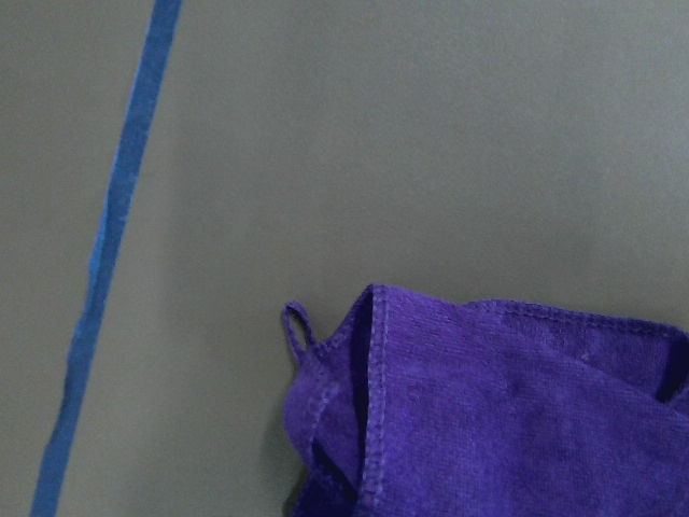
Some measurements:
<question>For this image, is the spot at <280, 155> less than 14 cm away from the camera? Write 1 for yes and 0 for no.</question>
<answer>0</answer>
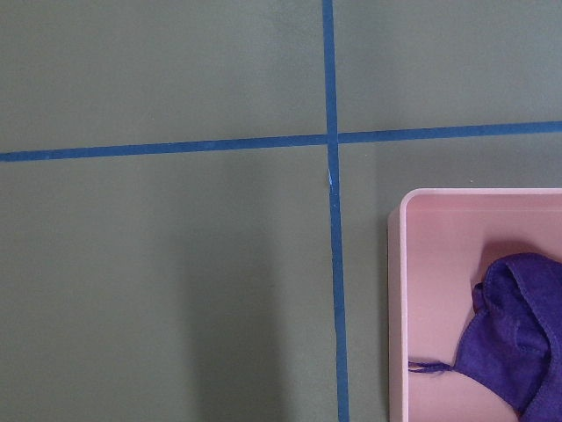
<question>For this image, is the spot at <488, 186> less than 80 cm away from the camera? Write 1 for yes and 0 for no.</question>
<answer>1</answer>
